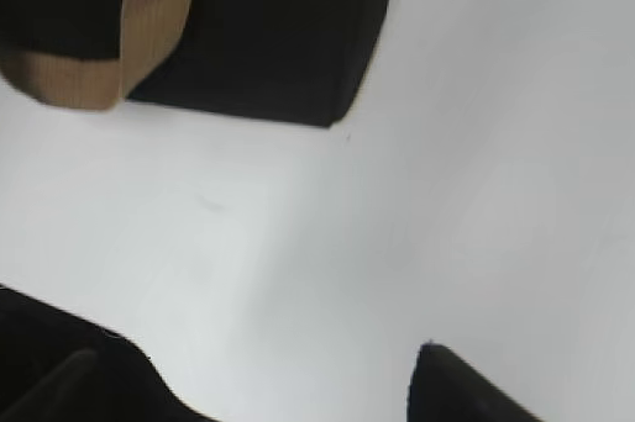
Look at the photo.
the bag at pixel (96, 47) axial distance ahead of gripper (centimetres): 19.2
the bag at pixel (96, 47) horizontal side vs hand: left
